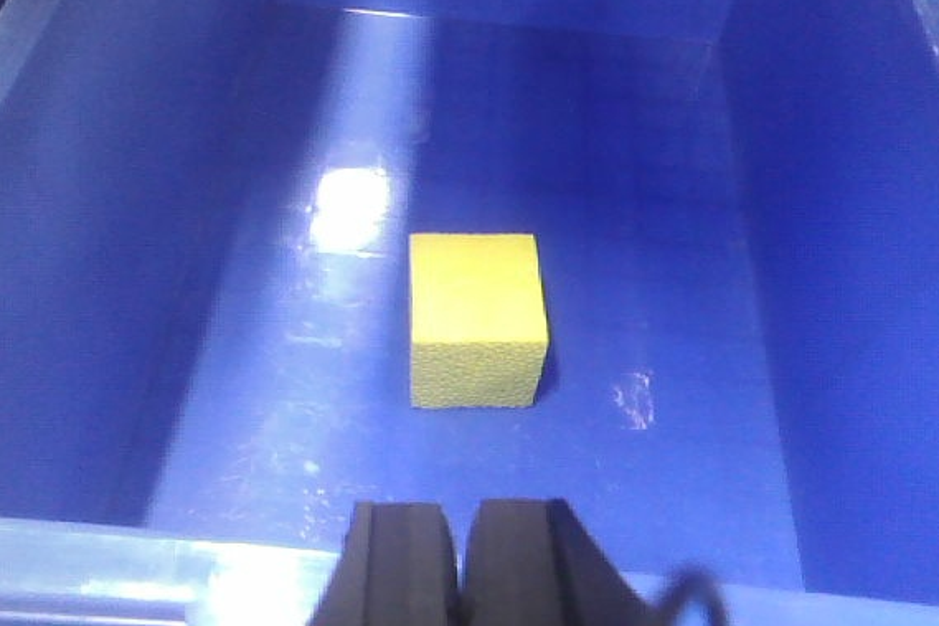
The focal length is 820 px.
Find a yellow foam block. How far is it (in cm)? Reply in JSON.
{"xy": [476, 321], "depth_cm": 34.1}
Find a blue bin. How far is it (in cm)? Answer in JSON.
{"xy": [83, 217], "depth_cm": 31.1}
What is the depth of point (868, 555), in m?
0.307
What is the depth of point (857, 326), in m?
0.334
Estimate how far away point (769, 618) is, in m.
0.188
